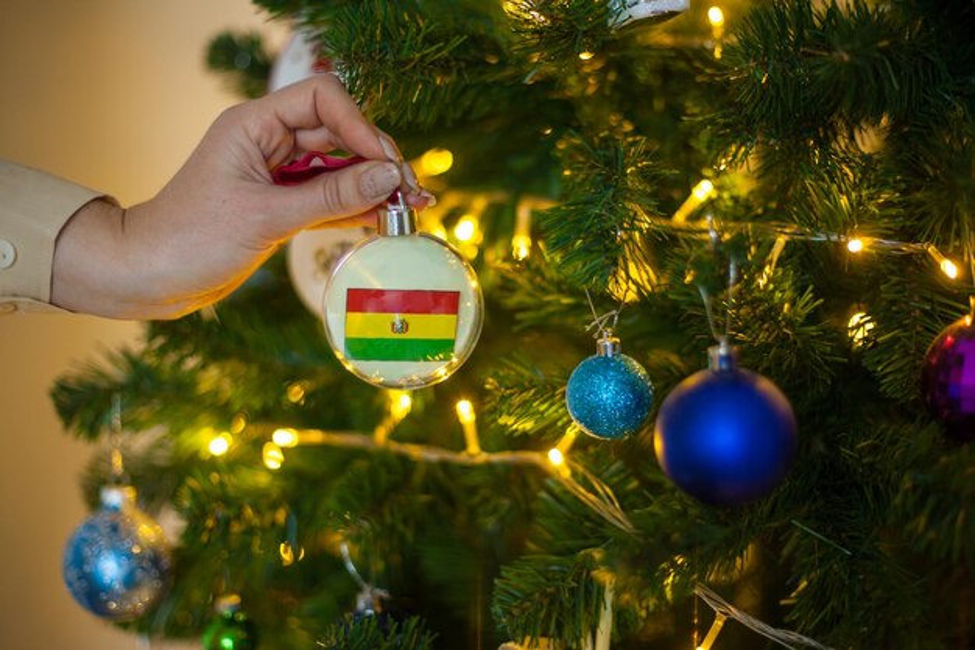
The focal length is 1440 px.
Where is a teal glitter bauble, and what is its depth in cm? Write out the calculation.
Pixel: (117, 558)
Edges: (116, 619), (120, 487)
Apparent span = sqrt((120 - 116)^2 + (619 - 487)^2) = 132 px
Actual span ≈ 6.5 cm
Distance from the camera = focal length * actual span / apparent span = 1440 * 6.5 / 132 = 70.9 cm
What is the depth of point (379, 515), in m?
0.641
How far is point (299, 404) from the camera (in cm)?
71.9
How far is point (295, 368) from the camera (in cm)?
70.6
